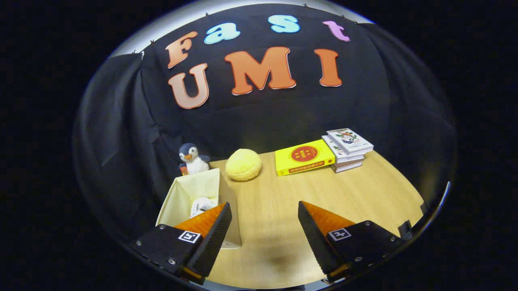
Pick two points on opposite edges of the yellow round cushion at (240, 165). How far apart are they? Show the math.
True size ≈ 15.8 cm
Opposite edges: (226, 165), (261, 165)
Apparent size = 261 - 226 = 35 px
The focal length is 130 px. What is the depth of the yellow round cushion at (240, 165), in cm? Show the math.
Distance = focal length * true size / apparent size = 130 * 15.8 / 35 = 58.7 cm
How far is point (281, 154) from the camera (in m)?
0.67
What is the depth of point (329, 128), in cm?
78.3
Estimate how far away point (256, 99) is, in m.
0.71
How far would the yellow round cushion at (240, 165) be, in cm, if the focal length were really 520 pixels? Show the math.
Distance = focal length * true size / apparent size = 520 * 15.8 / 35 = 234.7 cm
